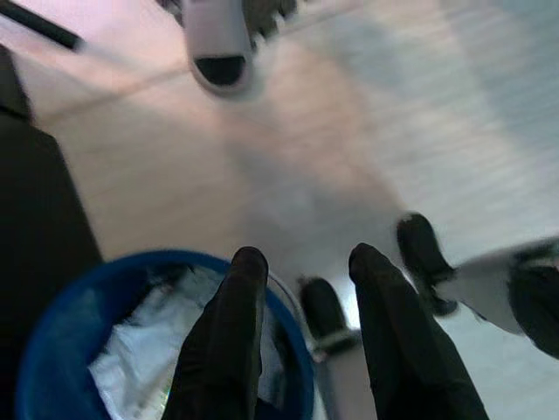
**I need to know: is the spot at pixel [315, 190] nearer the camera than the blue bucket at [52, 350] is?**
No

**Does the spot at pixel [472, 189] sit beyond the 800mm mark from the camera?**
No

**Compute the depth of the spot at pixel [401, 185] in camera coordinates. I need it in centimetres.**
Approx. 64.1cm

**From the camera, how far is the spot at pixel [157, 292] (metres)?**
Approx. 0.501m

